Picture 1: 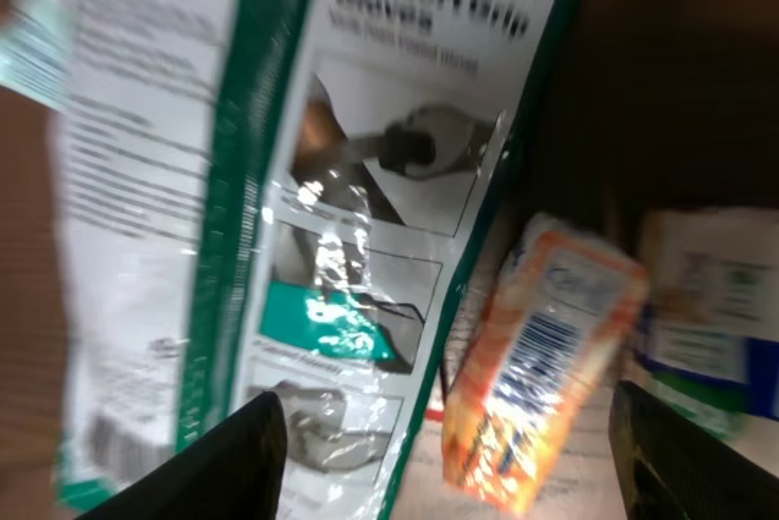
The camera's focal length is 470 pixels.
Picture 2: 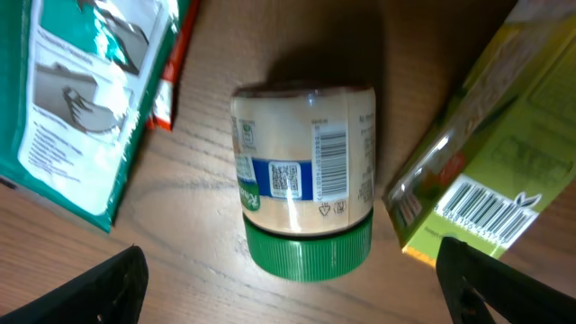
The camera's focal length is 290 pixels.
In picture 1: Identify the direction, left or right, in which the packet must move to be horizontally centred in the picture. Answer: left
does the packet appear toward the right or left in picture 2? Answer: left
